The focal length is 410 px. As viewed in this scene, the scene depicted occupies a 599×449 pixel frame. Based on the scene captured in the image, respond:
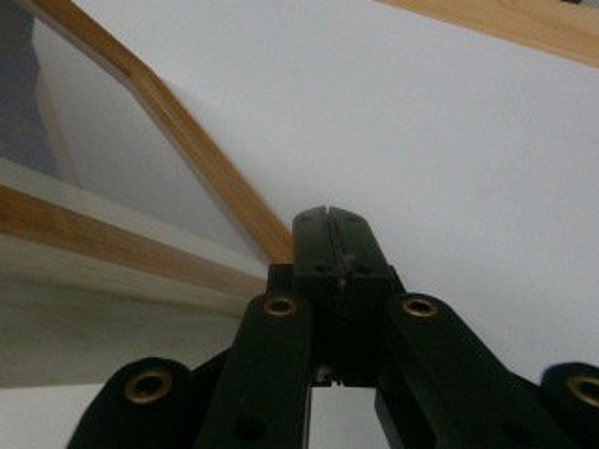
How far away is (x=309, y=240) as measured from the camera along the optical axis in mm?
96

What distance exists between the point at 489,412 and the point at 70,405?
0.19m

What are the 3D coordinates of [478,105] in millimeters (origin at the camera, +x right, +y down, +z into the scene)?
(110, -73, 254)

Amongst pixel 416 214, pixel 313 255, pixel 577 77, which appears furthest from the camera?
pixel 577 77

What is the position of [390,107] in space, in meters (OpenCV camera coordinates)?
(0.058, -0.075, 0.261)

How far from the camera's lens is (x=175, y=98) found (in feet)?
0.94

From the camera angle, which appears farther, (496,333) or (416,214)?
(416,214)

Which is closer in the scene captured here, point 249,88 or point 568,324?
point 568,324

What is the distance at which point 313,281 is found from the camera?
0.08 meters

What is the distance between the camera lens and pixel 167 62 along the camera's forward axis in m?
0.32

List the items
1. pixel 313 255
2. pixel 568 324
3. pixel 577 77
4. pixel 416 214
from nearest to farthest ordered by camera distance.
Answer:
pixel 313 255 → pixel 568 324 → pixel 416 214 → pixel 577 77

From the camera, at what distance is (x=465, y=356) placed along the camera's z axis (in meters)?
0.06

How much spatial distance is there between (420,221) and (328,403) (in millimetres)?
101

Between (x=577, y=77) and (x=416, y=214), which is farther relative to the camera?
(x=577, y=77)

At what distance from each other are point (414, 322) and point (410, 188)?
0.17 metres

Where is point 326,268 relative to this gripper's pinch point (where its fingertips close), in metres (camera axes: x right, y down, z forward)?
(0.001, 0.003, -0.028)

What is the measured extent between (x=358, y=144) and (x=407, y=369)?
0.20 m

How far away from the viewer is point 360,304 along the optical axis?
0.08m

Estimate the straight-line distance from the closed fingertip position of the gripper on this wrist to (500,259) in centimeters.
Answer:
12.5

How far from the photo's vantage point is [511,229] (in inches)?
8.08

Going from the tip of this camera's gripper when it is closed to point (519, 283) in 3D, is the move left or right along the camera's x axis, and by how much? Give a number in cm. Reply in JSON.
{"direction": "right", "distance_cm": 9.6}

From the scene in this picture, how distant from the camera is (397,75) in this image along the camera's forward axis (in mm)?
277

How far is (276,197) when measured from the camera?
0.23 metres

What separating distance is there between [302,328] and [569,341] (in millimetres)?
158

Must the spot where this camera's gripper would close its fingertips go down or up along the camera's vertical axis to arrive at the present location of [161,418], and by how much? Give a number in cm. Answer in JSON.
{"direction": "down", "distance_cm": 1.8}

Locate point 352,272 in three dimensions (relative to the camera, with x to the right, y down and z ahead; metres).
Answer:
(0.011, 0.010, 0.082)

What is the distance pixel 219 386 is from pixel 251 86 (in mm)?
263
